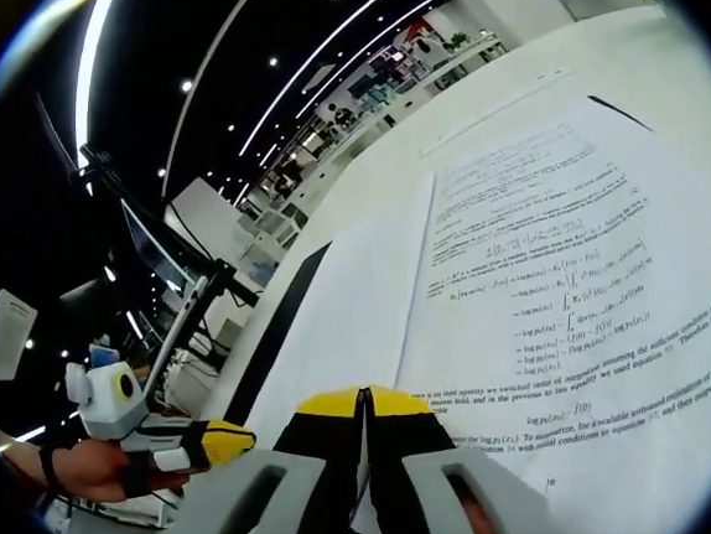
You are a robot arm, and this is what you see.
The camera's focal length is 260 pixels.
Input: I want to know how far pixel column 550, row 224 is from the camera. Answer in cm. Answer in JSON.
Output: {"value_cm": 10.4}
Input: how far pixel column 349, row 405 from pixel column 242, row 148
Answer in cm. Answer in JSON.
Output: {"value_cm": 600.7}
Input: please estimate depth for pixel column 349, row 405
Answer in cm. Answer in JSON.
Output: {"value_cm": 8.9}
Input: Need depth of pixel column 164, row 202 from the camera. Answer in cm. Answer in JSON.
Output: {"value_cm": 367.0}
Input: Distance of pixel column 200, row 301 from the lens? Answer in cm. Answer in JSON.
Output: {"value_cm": 44.3}
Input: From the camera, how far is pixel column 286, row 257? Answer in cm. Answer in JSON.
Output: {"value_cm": 65.9}
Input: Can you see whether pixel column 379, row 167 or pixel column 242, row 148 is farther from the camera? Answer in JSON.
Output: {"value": "pixel column 242, row 148"}
